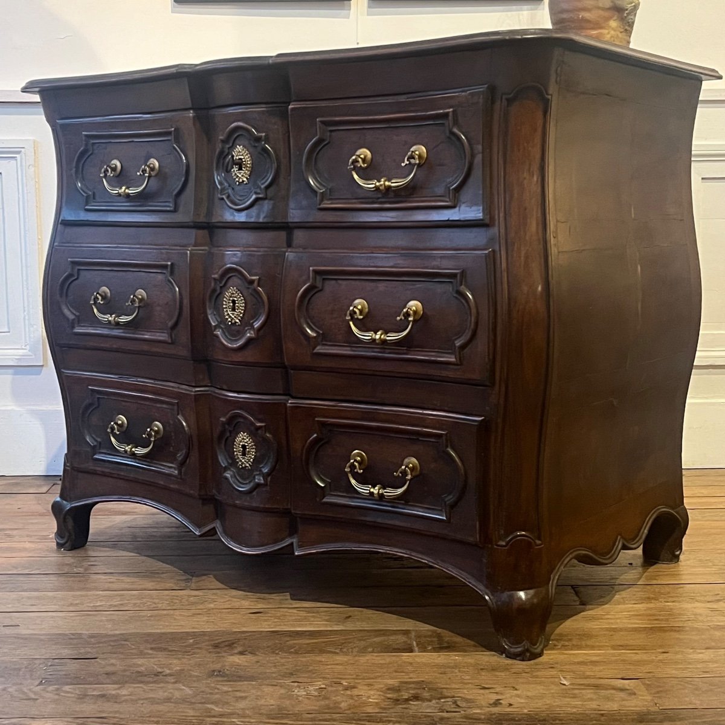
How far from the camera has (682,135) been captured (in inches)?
63.7

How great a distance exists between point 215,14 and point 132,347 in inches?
40.5

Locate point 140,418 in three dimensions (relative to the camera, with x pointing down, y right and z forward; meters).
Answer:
(0.11, -0.44, 1.73)

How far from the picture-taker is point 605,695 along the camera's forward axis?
1.30 m

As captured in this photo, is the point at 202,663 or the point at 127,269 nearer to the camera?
the point at 202,663

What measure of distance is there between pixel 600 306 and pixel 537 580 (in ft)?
1.50

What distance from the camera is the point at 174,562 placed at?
1836 millimetres

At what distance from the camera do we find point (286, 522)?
62.8 inches

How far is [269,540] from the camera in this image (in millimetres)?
1599

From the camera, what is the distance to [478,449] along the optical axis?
1377mm

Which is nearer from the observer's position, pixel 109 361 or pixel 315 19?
pixel 109 361

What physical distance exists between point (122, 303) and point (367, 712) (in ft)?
2.93

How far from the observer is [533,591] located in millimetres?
1401

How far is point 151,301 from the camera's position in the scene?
5.41 feet

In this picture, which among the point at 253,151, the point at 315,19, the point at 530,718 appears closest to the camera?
the point at 530,718

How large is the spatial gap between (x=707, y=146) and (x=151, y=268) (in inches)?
58.3

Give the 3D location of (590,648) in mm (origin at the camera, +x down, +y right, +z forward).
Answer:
(477, 380, 1444)

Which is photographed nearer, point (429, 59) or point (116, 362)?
point (429, 59)

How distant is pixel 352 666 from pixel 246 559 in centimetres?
52

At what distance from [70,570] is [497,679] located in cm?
93

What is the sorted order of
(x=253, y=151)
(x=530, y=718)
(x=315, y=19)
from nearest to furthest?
1. (x=530, y=718)
2. (x=253, y=151)
3. (x=315, y=19)

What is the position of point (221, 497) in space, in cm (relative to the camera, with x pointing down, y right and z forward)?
(26, -27, 164)

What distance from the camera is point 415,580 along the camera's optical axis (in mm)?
1723
